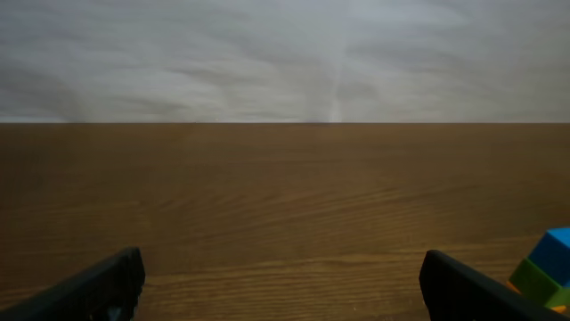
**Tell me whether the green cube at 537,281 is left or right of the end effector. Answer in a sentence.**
To line up with the green cube at 537,281, the gripper must shift right.

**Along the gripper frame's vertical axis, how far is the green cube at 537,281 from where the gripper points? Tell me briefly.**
The gripper should go 105 mm down.

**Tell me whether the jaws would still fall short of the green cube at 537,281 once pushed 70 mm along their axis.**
yes

